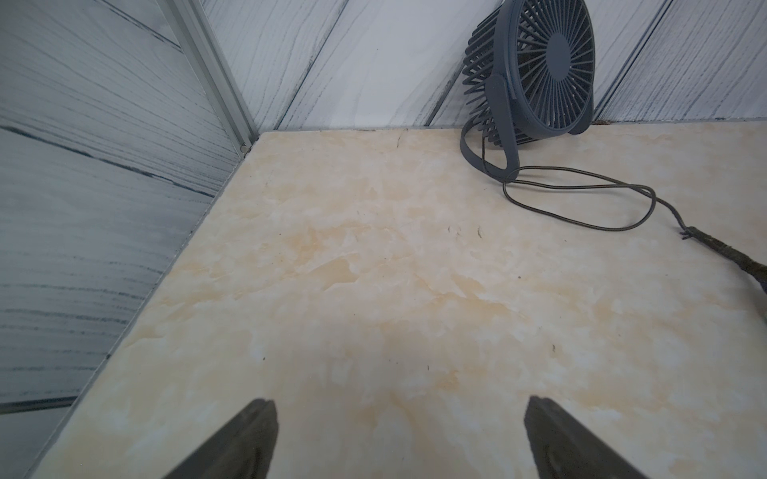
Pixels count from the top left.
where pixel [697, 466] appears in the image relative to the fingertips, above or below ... Below.
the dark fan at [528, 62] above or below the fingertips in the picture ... Above.
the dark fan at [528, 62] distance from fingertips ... 28 centimetres.
